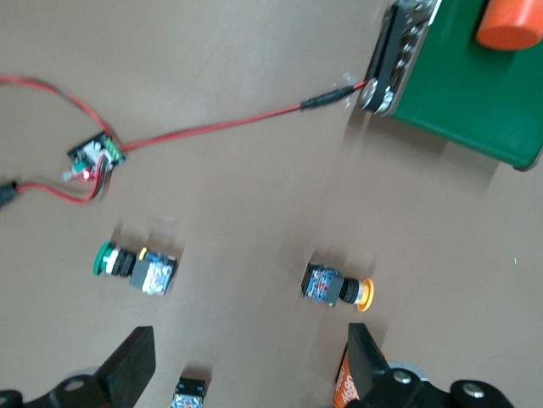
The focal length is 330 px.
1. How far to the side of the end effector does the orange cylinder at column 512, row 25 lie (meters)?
That's 0.198 m to the right.
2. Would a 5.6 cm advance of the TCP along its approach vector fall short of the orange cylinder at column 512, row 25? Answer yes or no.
Yes.
